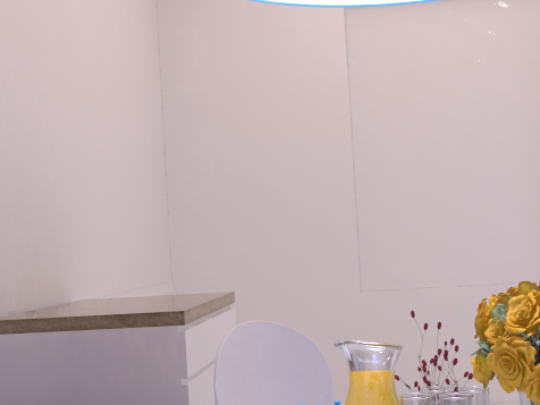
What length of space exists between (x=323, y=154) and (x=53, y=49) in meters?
2.27

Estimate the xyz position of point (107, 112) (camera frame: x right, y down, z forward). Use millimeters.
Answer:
(-803, -442, 5003)

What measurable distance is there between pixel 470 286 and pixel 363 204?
0.82 metres

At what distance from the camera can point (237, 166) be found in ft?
20.3

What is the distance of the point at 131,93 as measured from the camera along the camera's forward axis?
18.1 feet

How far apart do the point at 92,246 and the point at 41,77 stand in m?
0.89

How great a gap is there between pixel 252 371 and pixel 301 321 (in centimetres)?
357

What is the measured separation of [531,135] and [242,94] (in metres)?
1.79

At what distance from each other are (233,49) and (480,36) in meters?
1.52

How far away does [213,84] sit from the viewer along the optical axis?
622 centimetres

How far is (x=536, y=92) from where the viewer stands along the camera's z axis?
20.1 feet

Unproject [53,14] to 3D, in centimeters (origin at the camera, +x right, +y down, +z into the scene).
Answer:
(-91, -79, 428)

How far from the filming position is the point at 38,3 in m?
4.09

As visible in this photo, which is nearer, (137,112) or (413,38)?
(137,112)

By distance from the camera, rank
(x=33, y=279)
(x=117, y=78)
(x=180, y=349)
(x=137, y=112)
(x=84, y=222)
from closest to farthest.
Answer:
(x=180, y=349) < (x=33, y=279) < (x=84, y=222) < (x=117, y=78) < (x=137, y=112)

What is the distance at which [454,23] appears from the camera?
6.19 meters

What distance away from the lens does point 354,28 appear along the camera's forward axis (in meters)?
6.27

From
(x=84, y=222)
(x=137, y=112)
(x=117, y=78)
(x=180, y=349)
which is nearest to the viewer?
(x=180, y=349)

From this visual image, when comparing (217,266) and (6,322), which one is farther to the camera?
(217,266)

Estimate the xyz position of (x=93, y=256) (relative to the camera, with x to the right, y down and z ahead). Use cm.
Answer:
(-81, 25, 462)

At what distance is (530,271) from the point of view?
609 cm

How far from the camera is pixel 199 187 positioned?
20.4ft

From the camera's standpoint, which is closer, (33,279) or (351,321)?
(33,279)
